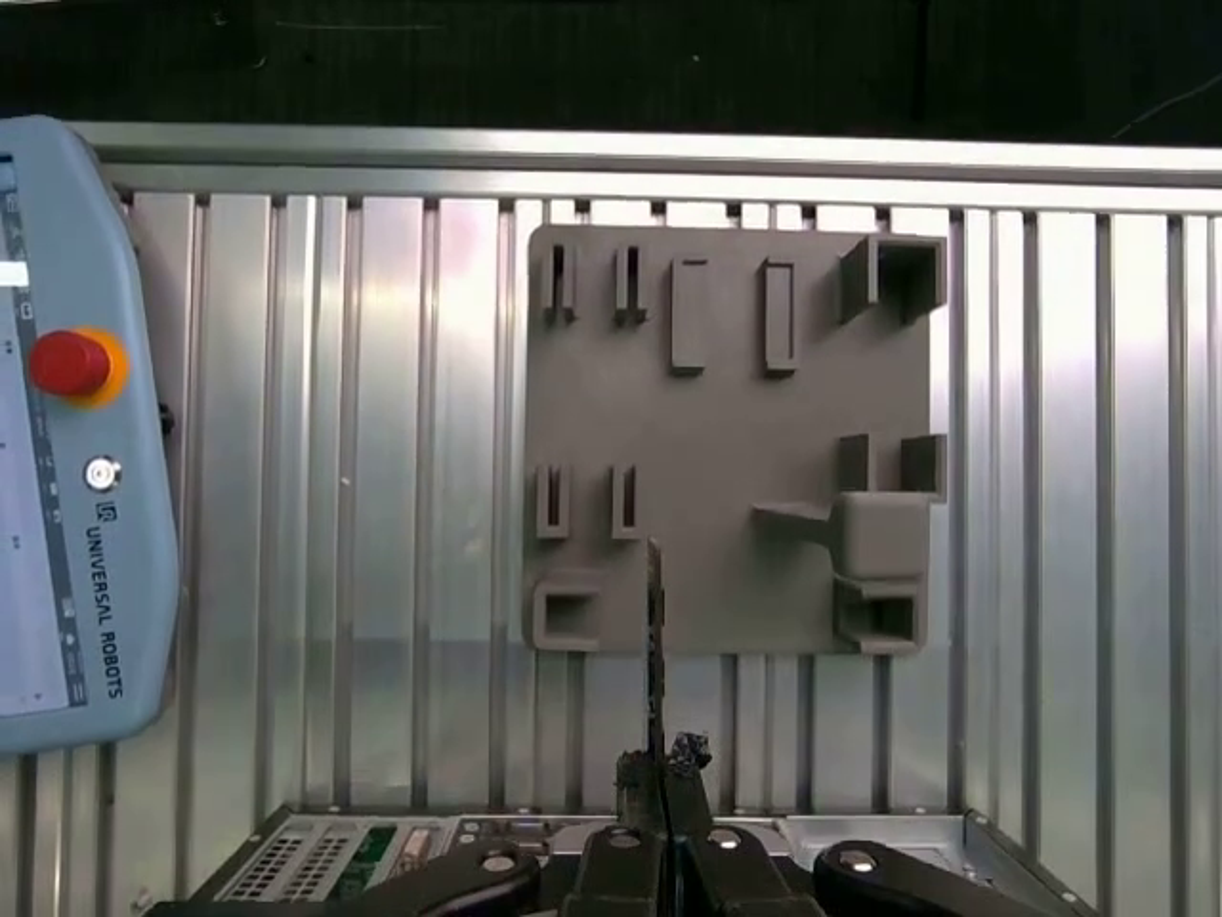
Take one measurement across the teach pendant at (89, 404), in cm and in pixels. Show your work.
Physical span ≈ 27.9 cm
Edge pixels: (89, 149), (89, 742)
Span in pixels = 742 − 149 = 593 px
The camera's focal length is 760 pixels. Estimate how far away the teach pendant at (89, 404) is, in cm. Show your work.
Depth = focal length × physical span ÷ span in pixels = 760 × 27.9 ÷ 593 = 35.8 cm
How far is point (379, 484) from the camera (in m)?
0.388
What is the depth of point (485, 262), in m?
0.392
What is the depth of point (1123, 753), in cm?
39.1
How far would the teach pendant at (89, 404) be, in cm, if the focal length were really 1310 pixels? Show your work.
Depth = focal length × physical span ÷ span in pixels = 1310 × 27.9 ÷ 593 = 61.6 cm
